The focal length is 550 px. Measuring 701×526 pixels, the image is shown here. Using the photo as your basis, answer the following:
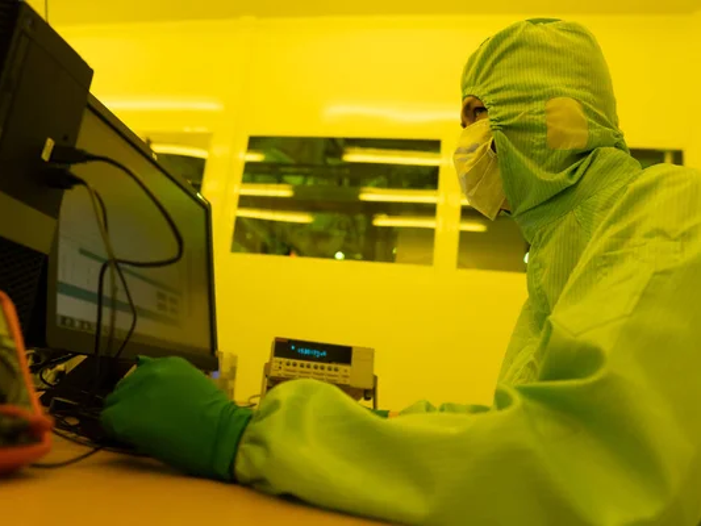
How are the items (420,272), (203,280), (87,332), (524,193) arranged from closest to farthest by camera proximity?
(87,332) < (524,193) < (203,280) < (420,272)

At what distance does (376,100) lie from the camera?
2.69 m

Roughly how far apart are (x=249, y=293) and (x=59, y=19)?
2021 mm

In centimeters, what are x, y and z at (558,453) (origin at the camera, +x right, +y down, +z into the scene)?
(18, 16, 47)

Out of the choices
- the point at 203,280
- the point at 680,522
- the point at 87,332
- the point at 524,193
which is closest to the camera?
the point at 680,522

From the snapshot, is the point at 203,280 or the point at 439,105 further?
the point at 439,105

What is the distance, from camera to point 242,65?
2.89m

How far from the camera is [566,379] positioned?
52cm

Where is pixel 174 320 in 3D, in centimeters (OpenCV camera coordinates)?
(-38, 12, 117)

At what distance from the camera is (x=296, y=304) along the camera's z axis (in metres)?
2.48

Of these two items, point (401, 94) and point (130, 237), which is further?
point (401, 94)

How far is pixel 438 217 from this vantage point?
2.48m

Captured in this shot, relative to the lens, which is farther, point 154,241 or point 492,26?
point 492,26

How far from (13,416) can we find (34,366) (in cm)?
67

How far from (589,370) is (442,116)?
227cm

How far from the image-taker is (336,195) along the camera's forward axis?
2620mm

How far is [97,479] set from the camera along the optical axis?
1.62 feet

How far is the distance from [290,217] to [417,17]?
1228 millimetres

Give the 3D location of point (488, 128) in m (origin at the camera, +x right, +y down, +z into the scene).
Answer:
(0.26, -0.25, 1.03)

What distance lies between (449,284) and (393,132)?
2.57 ft

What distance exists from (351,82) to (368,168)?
19.2 inches

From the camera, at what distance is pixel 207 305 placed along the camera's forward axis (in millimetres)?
1389

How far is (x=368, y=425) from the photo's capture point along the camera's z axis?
19.2 inches
